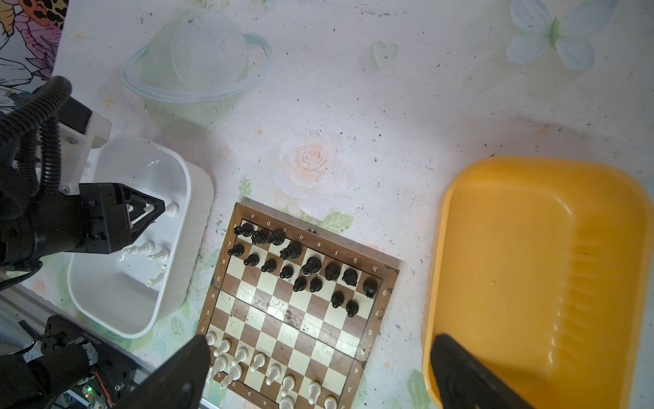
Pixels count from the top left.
1. Suppose the yellow tray at (536, 287) gets nudged to the right in the picture; would it end up more centred?
no
2. To approach the yellow tray at (536, 287), should a gripper at the image's centre head left or right in the picture?
right
